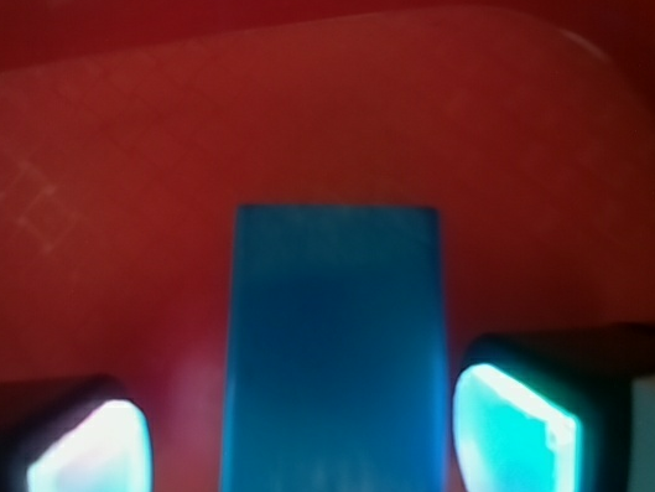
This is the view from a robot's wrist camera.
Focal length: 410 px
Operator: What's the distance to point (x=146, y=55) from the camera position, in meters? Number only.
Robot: 0.076
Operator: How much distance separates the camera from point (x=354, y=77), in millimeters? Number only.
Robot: 75
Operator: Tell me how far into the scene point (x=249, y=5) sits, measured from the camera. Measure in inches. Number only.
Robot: 2.9
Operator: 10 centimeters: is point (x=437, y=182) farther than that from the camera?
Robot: no
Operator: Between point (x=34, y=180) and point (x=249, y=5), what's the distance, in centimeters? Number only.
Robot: 5.3
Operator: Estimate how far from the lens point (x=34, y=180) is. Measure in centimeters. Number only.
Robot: 7.3
